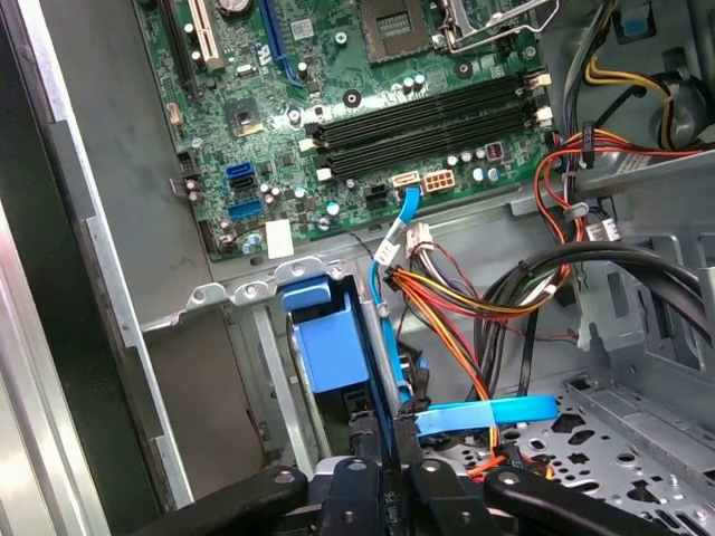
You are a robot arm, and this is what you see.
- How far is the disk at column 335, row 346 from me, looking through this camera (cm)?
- 16.1 centimeters
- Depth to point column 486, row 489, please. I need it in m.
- 0.101 meters
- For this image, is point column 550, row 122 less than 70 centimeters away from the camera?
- yes
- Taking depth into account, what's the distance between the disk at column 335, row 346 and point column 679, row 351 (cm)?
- 21.3 centimeters
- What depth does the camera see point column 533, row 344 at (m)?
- 0.319 meters
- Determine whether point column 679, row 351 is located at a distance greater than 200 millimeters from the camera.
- yes
